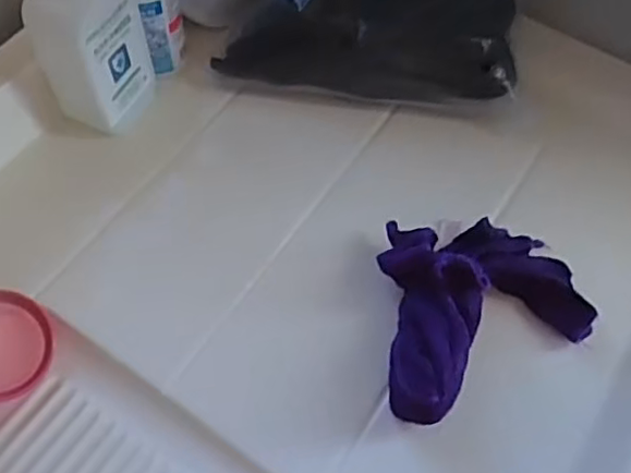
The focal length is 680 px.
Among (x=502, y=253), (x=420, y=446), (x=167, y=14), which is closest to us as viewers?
(x=420, y=446)

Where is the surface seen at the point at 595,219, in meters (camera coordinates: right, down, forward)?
(0.229, -0.014, 0.569)

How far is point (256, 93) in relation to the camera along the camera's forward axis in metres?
0.643

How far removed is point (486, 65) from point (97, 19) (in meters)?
0.323

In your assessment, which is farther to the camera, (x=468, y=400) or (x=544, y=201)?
(x=544, y=201)

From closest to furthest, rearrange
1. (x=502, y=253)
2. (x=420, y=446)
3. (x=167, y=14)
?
1. (x=420, y=446)
2. (x=502, y=253)
3. (x=167, y=14)

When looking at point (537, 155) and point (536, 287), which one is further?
point (537, 155)

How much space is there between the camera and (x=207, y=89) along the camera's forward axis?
643 mm

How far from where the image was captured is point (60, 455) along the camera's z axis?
18.75 inches

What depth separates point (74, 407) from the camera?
0.489 meters

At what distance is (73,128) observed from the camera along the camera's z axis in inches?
23.08

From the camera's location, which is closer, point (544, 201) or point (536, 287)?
point (536, 287)

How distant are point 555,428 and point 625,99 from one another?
1.025 ft

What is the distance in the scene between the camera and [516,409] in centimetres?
48.2

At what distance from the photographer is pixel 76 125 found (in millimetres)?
587

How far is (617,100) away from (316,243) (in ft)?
0.991

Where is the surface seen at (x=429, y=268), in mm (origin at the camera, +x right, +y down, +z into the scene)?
(80, 23, 481)

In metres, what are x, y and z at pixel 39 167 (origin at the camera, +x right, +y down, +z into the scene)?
(-0.236, -0.059, 0.570)

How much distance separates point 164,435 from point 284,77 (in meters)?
0.332

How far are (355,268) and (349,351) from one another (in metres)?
0.068

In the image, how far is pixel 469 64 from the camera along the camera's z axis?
593mm

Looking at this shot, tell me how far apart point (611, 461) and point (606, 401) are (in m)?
0.040

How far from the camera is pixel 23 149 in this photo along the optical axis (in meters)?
0.567
